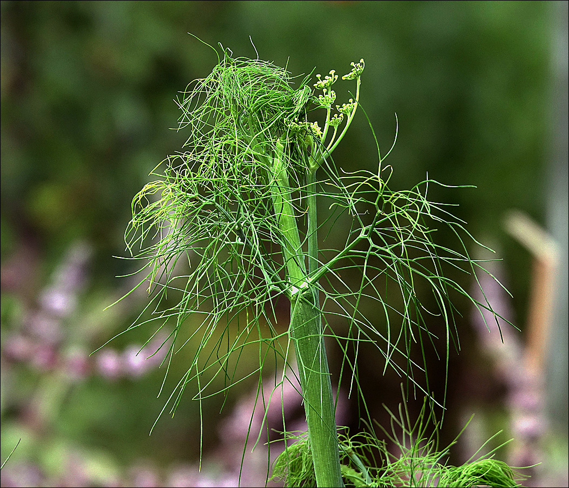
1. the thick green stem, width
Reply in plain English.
13 millimetres or so.
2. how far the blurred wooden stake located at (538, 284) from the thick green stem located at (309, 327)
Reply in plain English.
Roughly 706 millimetres.
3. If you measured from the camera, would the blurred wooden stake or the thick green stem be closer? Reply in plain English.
The closer one is the thick green stem.
